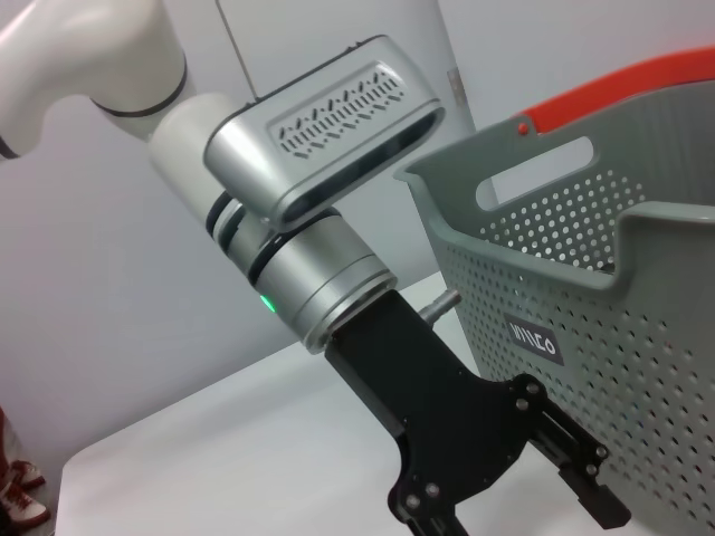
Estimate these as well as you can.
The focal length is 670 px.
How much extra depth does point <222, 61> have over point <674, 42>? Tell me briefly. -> by 26.5 centimeters
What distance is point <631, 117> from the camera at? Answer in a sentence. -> Its depth is about 56.1 centimeters.
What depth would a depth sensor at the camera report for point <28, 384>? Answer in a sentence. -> That's 82.0 centimeters.
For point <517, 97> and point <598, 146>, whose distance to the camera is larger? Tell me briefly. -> Farther: point <517, 97>
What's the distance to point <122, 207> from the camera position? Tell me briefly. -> 80.7 centimeters from the camera.
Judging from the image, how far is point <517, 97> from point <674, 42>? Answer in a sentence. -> It's about 23.7 centimeters.
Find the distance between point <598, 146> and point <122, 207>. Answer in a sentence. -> My estimate is 53.9 centimeters.
